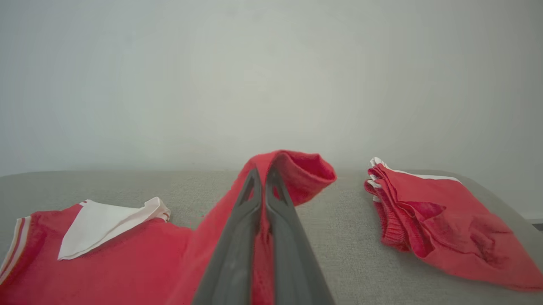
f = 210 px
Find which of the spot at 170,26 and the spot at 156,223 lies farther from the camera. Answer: My answer is the spot at 170,26.
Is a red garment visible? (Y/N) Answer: Y.
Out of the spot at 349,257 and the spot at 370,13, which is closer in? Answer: It looks like the spot at 349,257 is nearer.
